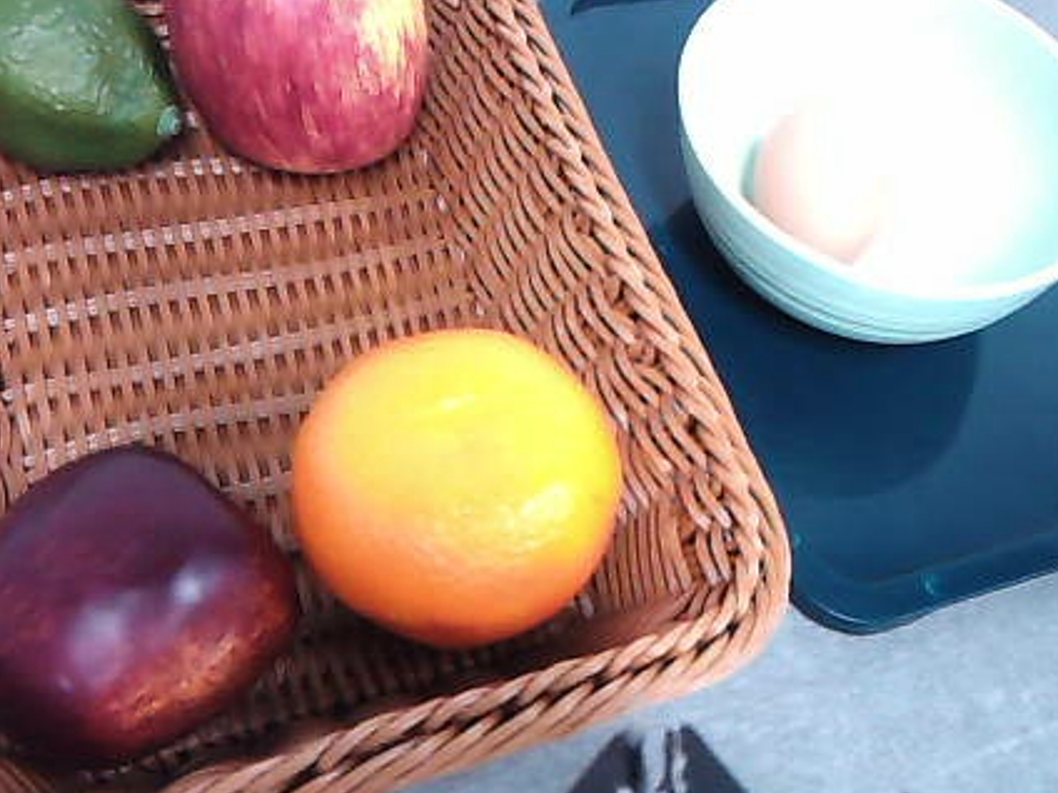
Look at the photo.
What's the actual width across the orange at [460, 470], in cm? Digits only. 7
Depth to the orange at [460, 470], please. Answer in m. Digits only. 0.24
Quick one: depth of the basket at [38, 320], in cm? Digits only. 31
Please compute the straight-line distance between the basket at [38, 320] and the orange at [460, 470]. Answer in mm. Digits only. 150
